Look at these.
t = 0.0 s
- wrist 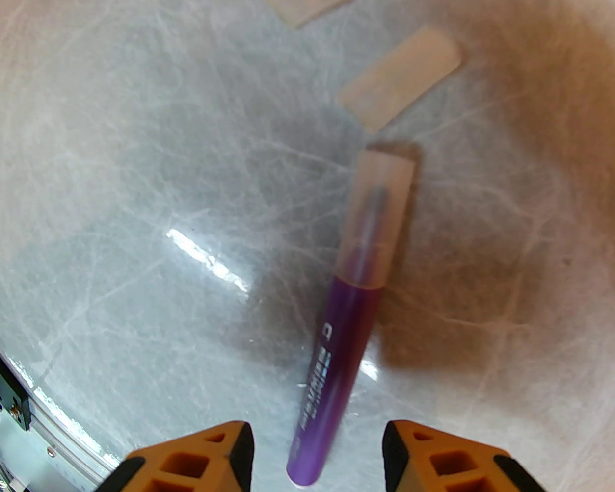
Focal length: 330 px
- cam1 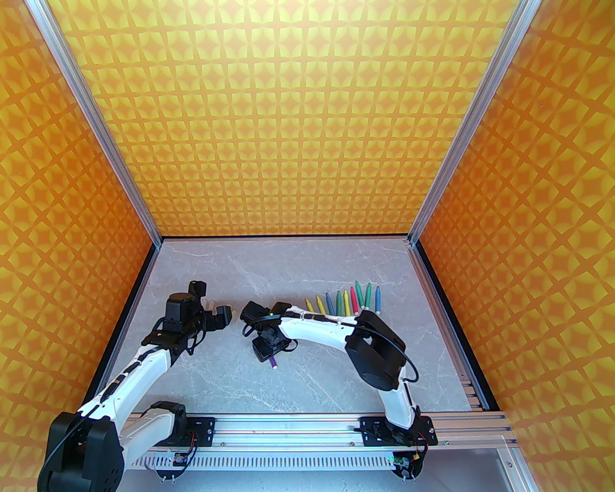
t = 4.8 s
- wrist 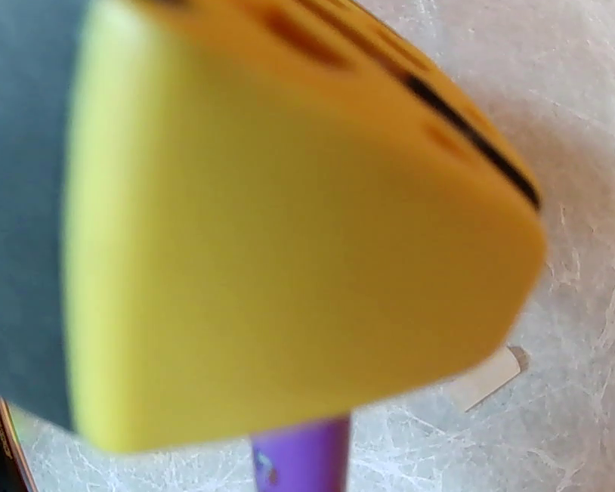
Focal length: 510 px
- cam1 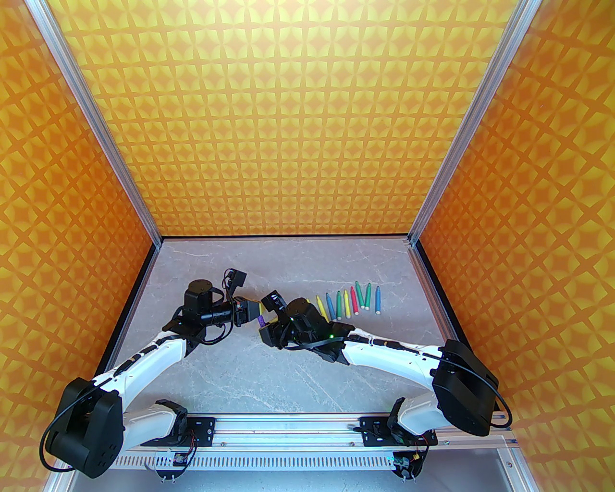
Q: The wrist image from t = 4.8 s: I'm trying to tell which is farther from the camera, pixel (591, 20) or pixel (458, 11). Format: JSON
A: {"result": "pixel (458, 11)"}
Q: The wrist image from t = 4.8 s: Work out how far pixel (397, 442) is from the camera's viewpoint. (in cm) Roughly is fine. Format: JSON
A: {"result_cm": 23}
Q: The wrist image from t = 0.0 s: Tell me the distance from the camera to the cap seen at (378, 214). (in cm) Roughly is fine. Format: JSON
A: {"result_cm": 9}
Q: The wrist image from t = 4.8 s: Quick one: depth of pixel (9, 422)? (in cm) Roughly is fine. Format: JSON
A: {"result_cm": 32}
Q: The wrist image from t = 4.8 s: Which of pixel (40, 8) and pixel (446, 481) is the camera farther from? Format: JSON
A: {"result": "pixel (446, 481)"}
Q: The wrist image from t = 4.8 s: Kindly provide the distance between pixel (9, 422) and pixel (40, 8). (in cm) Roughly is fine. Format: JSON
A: {"result_cm": 39}
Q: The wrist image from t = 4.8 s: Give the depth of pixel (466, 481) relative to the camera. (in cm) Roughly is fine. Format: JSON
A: {"result_cm": 21}
